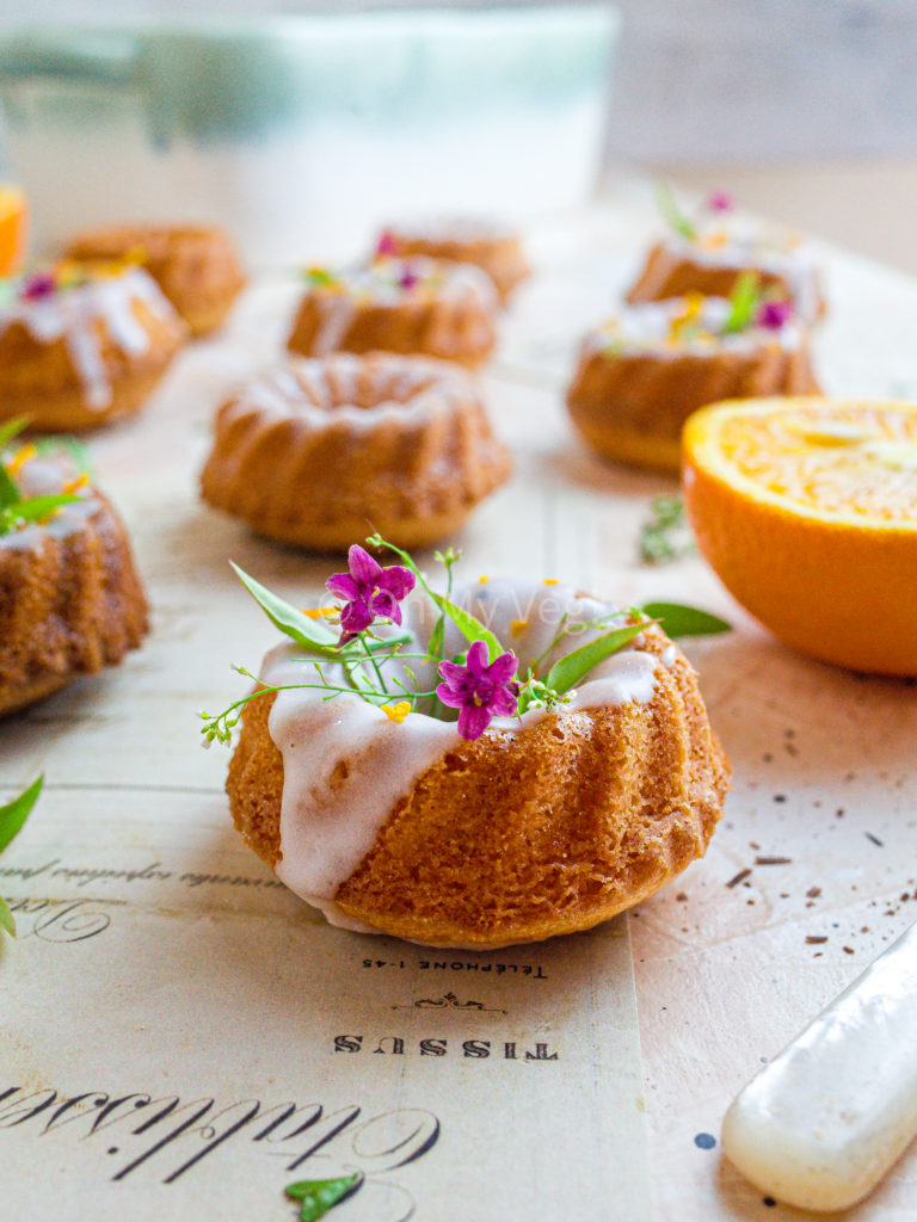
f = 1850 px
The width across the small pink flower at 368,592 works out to 1.5 cm.
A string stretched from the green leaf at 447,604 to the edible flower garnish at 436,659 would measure 1.4 cm.
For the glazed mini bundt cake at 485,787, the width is 7.7 cm.
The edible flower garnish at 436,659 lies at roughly 30.8 cm from the camera.
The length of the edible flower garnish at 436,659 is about 8.0 cm.
